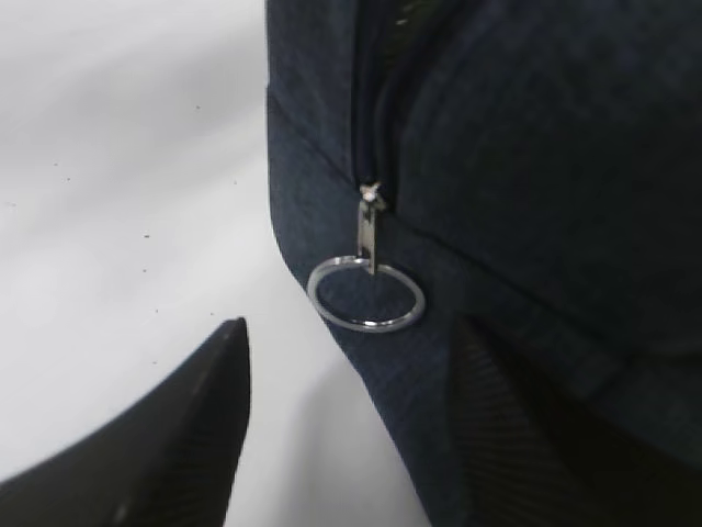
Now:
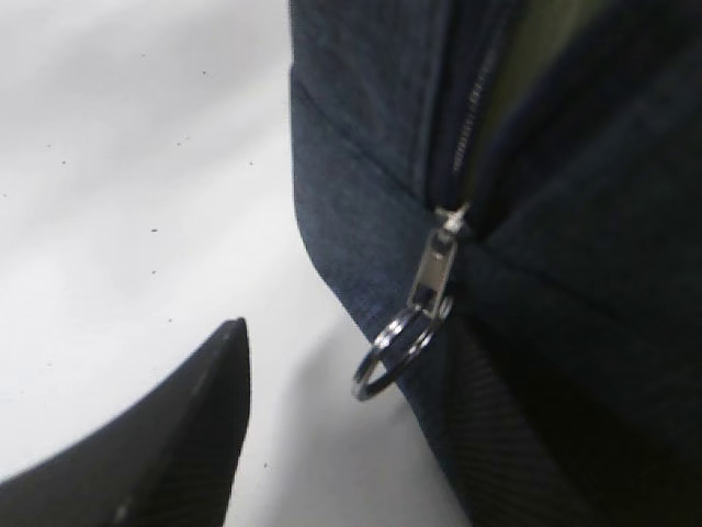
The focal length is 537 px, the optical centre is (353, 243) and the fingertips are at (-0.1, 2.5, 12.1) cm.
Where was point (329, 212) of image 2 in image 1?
[292, 206]
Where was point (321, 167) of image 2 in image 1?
[287, 164]
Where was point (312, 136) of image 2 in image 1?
[280, 138]
